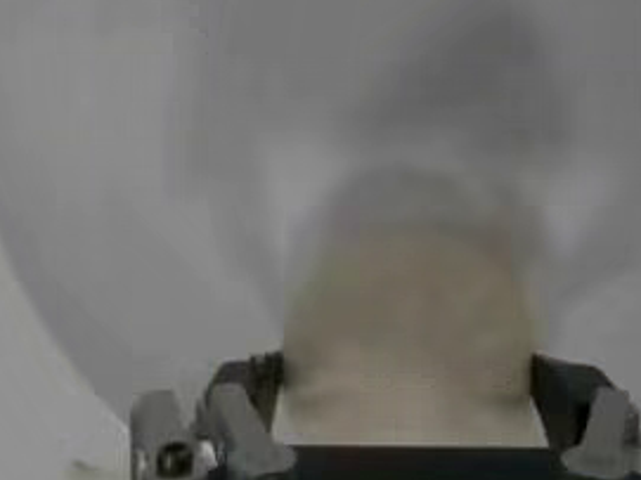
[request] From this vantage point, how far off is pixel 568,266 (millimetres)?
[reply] 251
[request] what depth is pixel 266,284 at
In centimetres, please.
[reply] 25.4
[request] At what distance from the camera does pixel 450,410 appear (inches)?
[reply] 9.1
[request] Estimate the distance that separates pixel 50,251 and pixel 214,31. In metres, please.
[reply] 0.084
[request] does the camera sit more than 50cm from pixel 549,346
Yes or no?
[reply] no
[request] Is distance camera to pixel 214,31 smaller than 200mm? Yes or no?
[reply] no
